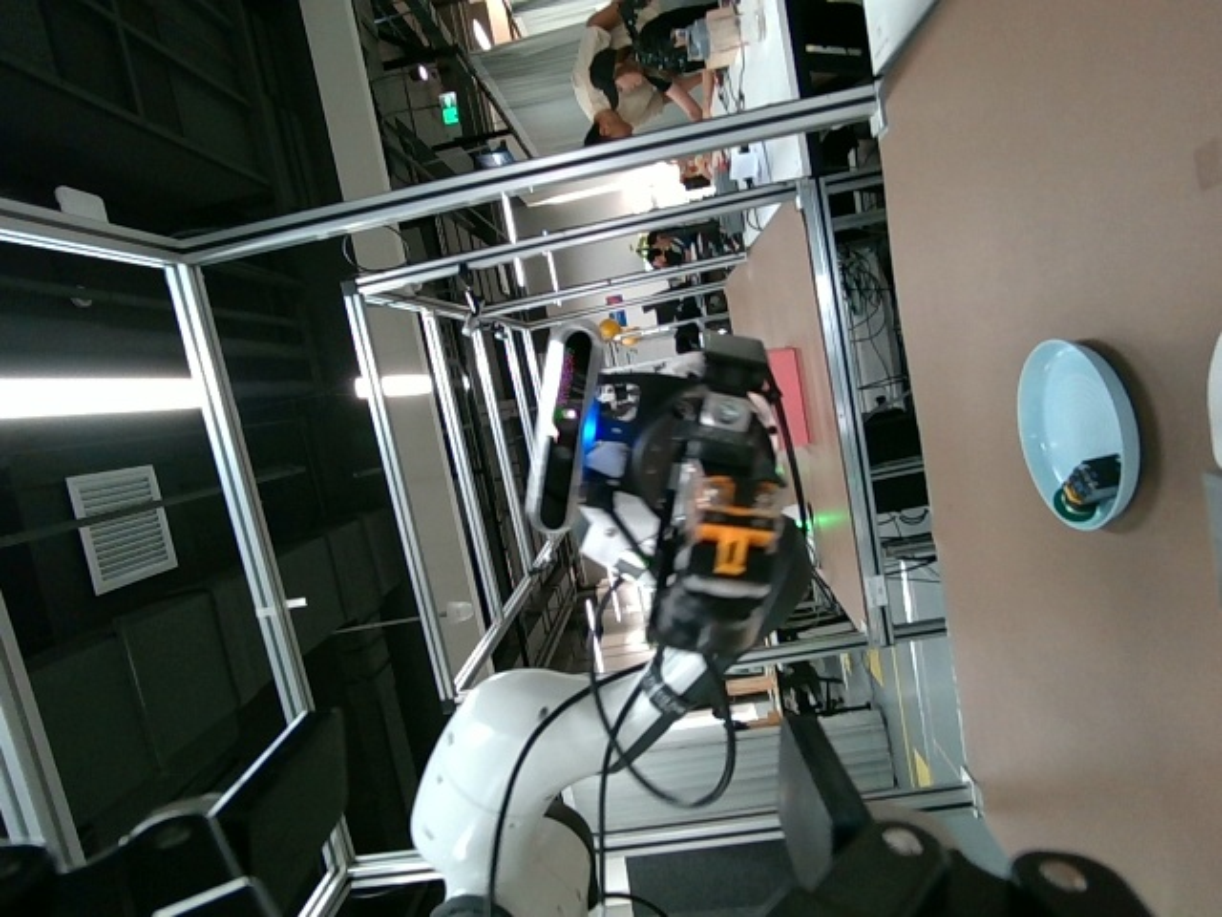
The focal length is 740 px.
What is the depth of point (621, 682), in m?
0.56
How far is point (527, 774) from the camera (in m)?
0.55
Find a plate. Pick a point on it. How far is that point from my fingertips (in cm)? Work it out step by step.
Where the fingertips would meet: pixel (567, 731), depth ~ 16.4 cm
Plate: pixel (1075, 409), depth ~ 69.6 cm
Ahead = object depth - fingertip depth = 69.6 - 16.4 = 53.2 cm
Right of the fingertips ~ 44.7 cm
Down from the fingertips ~ -10.9 cm
Distance = sqrt(ahead**2 + right**2 + down**2) = sqrt(53.2**2 + 44.7**2 + (-10.9)**2) = 70.3 cm
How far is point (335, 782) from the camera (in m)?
0.14
